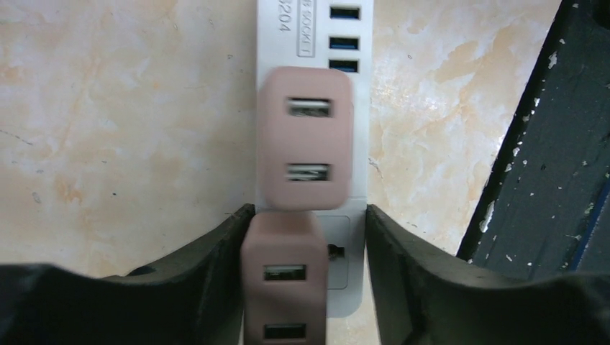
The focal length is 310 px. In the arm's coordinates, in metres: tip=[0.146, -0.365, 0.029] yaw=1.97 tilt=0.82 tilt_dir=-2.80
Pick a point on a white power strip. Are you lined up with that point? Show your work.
White power strip: at (352, 244)
Where the gripper would land, going straight down: (310, 212)
Gap right in the image ≈ 0.019 m
Gap up in the image ≈ -0.012 m
Image right, in the arm's axes = (cos(yaw), sin(yaw)) = (cos(1.97), sin(1.97)) = (-0.389, 0.921)
Image up, in the arm's axes = (-sin(yaw), cos(yaw)) = (-0.921, -0.389)
Move = gap right × image right + gap up × image up = 0.019 × (-0.389, 0.921) + (-0.012) × (-0.921, -0.389) = (0.004, 0.022) m
Target = tip + move = (0.146, -0.365) + (0.004, 0.022) = (0.150, -0.343) m
Distance to move = √(0.004² + 0.022²) = 0.022 m
Lined up (within 0.02 m)? 0.022 ≥ 0.02, so no
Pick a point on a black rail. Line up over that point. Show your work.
Black rail: at (554, 144)
Where the gripper would land, going straight down: (310, 212)
Gap right in the image ≈ 0.142 m
Gap up in the image ≈ 0.035 m
Image right, in the arm's axes = (cos(yaw), sin(yaw)) = (cos(1.97), sin(1.97)) = (-0.389, 0.921)
Image up, in the arm's axes = (-sin(yaw), cos(yaw)) = (-0.921, -0.389)
Move = gap right × image right + gap up × image up = 0.142 × (-0.389, 0.921) + 0.035 × (-0.921, -0.389) = (-0.087, 0.117) m
Target = tip + move = (0.146, -0.365) + (-0.087, 0.117) = (0.059, -0.248) m
Distance to move = √((-0.087)² + 0.117²) = 0.146 m
Lined up to begin with (within 0.02 m)? 0.146 ≥ 0.02, so no
